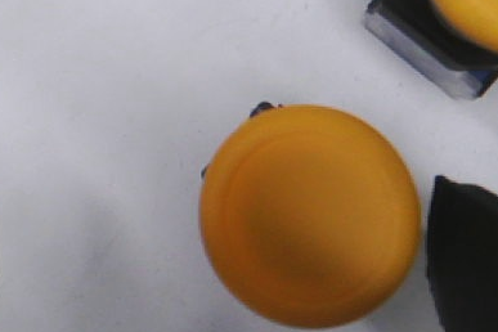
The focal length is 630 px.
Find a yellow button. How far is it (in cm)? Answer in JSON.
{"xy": [309, 205], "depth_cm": 11.1}
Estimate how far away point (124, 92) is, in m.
0.19
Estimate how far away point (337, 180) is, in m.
0.11
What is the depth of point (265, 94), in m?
0.19
